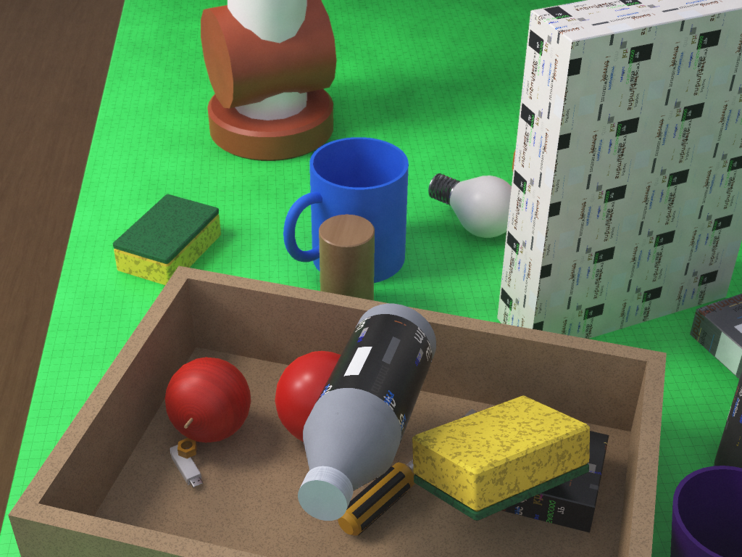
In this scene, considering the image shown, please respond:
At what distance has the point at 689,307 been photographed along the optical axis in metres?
0.92

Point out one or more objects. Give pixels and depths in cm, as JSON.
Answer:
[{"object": "nut", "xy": [187, 452], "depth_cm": 76.3}, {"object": "mug", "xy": [364, 203], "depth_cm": 89.3}]

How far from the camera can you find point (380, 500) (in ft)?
2.38

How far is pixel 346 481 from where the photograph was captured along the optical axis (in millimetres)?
616

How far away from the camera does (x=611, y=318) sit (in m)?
0.89

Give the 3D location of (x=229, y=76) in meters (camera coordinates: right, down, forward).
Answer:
(-0.141, -0.201, 1.054)

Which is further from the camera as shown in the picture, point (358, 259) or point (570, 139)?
point (358, 259)

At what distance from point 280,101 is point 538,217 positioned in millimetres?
394

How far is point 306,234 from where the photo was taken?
1006 mm

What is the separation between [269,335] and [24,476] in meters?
0.21

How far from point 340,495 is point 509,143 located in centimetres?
62.0

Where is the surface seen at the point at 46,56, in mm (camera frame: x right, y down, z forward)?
(-953, -653, 3111)

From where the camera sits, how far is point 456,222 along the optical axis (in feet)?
3.36

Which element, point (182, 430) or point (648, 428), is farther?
point (182, 430)

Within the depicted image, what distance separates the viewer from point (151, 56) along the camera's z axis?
1.30m

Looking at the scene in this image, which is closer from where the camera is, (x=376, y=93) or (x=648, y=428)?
(x=648, y=428)

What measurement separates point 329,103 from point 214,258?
0.836ft

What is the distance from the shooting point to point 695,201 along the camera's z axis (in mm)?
845
